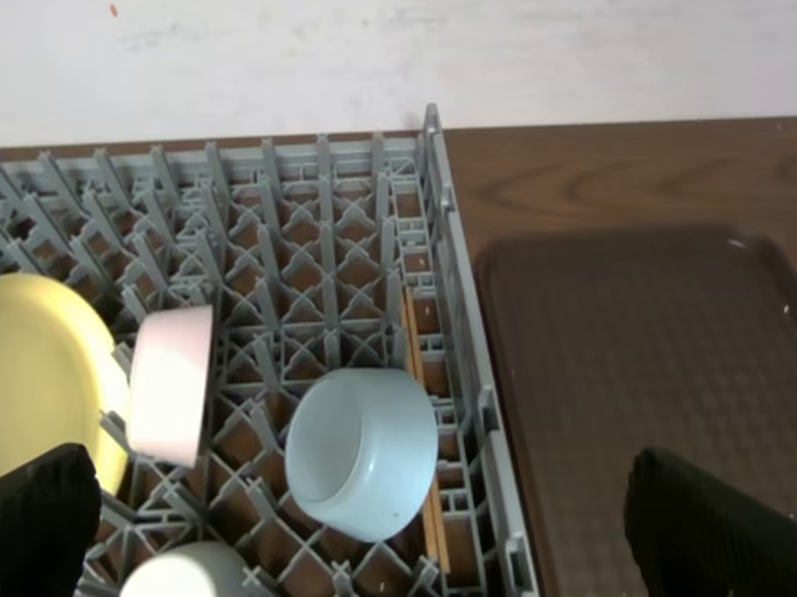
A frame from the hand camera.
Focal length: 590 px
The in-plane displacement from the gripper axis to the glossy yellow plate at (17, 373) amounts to 23.1 cm to the left and 16.7 cm down.
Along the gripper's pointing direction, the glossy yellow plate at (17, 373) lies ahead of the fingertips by 25.9 cm.
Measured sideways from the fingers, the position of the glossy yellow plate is 23.1 cm to the left.
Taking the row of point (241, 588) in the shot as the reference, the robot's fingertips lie above it.
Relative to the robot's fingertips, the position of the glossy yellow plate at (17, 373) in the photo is higher.
